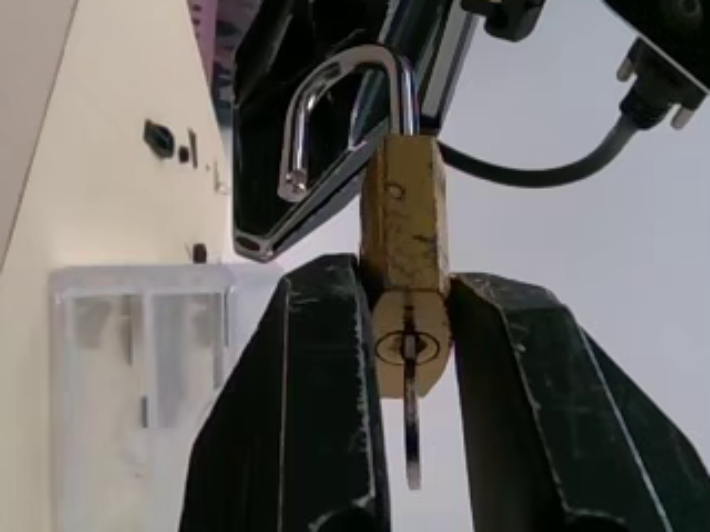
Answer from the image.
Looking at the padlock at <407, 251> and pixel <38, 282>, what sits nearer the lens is the padlock at <407, 251>.
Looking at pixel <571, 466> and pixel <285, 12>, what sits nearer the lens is pixel <571, 466>.
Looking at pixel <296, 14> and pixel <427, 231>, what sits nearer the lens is pixel <427, 231>.
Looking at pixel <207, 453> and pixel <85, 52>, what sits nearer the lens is pixel <207, 453>.
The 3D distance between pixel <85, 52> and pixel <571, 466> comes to 17 in.
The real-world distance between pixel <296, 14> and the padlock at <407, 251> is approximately 2 in.
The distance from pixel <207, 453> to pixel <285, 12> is 3 in.
